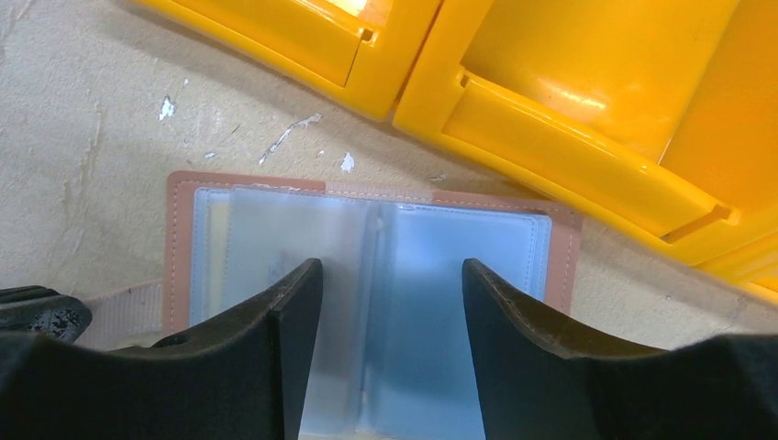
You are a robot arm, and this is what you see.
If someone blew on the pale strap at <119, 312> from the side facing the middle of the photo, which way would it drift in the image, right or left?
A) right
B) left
B
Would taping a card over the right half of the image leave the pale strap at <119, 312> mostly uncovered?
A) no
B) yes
B
